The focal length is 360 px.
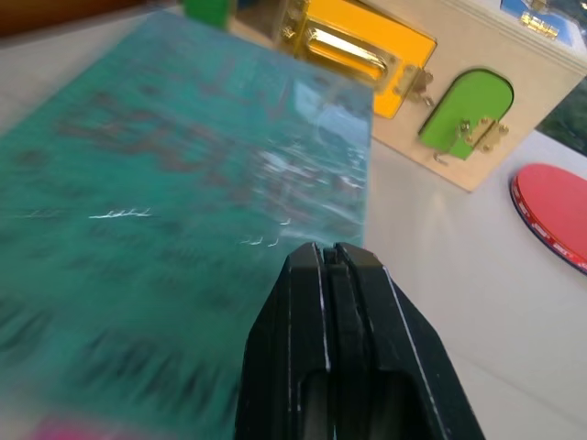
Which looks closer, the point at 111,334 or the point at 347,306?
the point at 347,306

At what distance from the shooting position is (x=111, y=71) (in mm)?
183

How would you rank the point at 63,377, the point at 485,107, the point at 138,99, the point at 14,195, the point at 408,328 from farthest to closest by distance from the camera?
the point at 485,107, the point at 138,99, the point at 14,195, the point at 63,377, the point at 408,328

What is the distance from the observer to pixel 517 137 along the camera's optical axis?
280 millimetres

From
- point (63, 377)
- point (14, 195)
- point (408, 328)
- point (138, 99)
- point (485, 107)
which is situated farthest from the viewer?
point (485, 107)

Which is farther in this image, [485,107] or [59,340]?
[485,107]

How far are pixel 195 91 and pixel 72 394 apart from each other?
14.9cm

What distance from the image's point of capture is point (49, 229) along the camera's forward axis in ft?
0.398

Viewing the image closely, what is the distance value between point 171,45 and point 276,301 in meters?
0.197

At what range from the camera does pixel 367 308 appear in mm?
65

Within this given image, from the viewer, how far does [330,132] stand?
0.197 m

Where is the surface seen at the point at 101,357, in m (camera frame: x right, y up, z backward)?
(-0.051, -0.038, -0.098)

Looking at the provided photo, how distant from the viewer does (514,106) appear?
26.5 centimetres

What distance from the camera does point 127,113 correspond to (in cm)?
18.0

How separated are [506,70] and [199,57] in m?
0.208

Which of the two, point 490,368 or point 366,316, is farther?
point 490,368

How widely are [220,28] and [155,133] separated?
166mm

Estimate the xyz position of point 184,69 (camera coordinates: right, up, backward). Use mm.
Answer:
(-58, 84, -201)

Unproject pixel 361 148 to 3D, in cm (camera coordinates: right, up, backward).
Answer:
(3.9, 3.9, -19.5)

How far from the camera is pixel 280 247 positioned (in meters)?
0.132

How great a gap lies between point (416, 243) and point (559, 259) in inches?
6.09

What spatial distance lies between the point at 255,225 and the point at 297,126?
0.077m

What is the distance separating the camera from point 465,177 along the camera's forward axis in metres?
0.311
